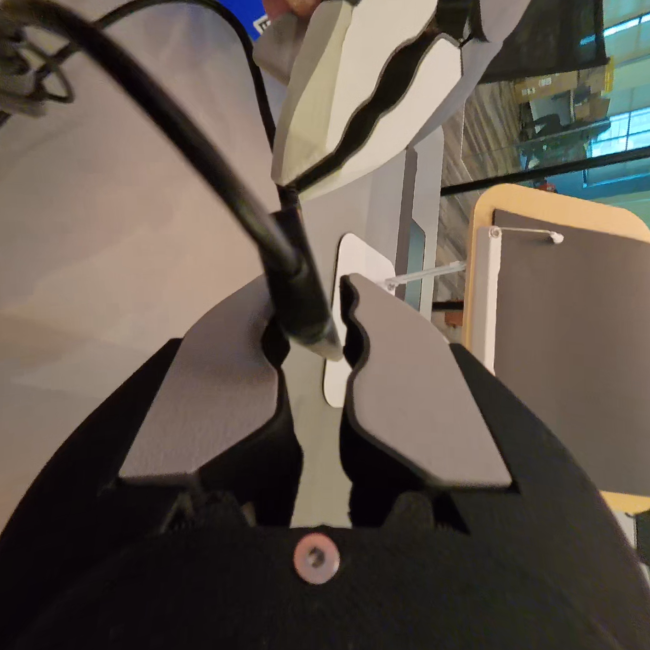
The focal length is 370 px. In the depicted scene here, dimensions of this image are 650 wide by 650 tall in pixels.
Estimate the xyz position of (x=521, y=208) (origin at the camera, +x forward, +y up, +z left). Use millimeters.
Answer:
(431, 136, -226)

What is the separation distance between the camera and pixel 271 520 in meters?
0.370

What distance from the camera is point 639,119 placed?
4.674 m

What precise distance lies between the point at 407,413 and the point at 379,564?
0.098ft

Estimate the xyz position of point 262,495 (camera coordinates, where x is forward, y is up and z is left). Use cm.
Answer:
(35.8, -16.0, 6.1)

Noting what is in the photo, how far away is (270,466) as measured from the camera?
2.88 inches

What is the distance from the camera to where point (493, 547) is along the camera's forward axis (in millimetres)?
57

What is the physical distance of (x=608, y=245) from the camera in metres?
0.443

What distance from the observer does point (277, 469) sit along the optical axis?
7.5 cm

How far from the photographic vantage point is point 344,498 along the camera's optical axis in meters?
0.493

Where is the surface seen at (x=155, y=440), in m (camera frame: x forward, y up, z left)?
(0.068, -0.021, 0.032)

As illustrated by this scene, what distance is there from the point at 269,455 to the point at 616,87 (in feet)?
22.692

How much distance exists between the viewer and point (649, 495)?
40.7cm

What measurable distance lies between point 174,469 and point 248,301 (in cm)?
5.2

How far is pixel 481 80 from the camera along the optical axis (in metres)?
1.072

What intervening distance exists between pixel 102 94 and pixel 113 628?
298 mm

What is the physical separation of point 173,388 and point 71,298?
0.648 feet

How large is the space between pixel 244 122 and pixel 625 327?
46.8cm
